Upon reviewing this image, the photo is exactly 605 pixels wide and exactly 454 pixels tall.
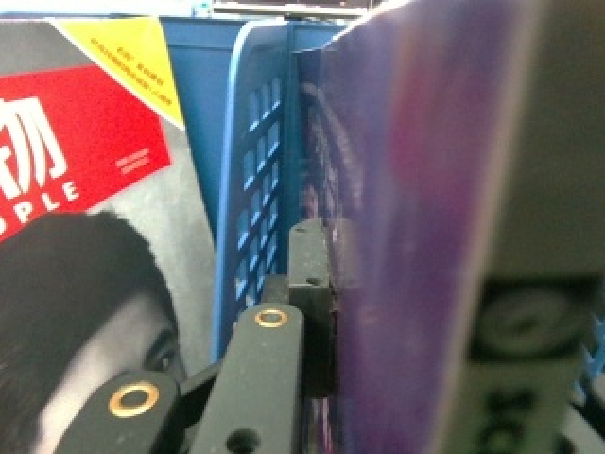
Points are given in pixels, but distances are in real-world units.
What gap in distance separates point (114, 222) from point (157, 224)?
26 mm

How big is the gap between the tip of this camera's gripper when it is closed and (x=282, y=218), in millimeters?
100

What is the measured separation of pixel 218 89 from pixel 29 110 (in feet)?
0.284

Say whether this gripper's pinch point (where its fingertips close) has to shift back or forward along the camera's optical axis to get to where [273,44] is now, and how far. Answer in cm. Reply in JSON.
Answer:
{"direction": "forward", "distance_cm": 3.9}

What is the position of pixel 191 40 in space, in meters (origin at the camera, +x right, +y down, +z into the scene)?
(-0.051, -0.087, 0.191)

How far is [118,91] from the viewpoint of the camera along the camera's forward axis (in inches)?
6.66

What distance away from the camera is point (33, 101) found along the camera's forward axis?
5.32 inches

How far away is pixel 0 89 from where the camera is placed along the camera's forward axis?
0.413 ft

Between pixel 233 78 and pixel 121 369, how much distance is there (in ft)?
0.398

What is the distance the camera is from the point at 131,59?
174mm

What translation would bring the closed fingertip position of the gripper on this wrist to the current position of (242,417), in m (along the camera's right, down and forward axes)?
(-0.017, 0.019, -0.057)

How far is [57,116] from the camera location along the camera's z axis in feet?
0.468

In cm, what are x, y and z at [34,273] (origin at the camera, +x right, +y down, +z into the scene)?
(-8.6, 1.5, 13.2)

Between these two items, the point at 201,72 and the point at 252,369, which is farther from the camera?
the point at 201,72

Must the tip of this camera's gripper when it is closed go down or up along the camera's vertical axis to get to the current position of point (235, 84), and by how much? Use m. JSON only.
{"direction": "up", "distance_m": 0.047}

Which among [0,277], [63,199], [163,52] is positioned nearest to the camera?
[0,277]

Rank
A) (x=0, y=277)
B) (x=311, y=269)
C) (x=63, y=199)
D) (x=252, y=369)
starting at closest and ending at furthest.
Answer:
(x=252, y=369) < (x=311, y=269) < (x=0, y=277) < (x=63, y=199)

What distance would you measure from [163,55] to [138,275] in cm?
9.8

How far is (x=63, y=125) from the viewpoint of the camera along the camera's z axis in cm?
14.5

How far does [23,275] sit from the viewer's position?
0.128 meters

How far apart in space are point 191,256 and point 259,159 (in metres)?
0.080

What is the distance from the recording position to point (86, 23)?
0.156 metres

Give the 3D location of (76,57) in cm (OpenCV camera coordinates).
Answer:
(-8.3, -6.3, 15.1)

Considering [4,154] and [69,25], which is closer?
[4,154]

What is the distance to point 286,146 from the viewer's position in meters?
0.197

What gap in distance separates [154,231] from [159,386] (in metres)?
0.134
